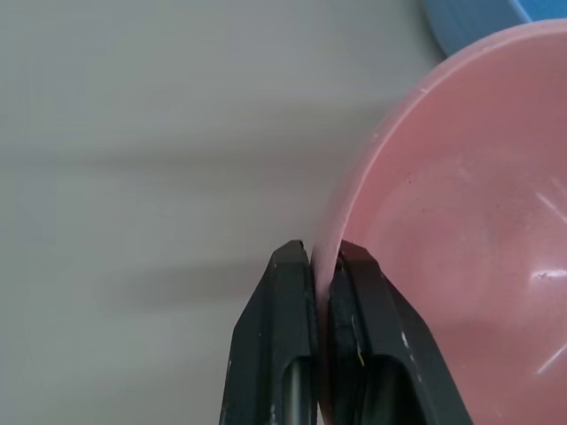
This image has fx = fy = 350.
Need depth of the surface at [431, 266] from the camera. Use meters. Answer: 0.13 m
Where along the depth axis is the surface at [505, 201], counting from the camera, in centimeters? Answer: 13 cm
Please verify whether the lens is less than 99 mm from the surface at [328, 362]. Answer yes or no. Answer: yes
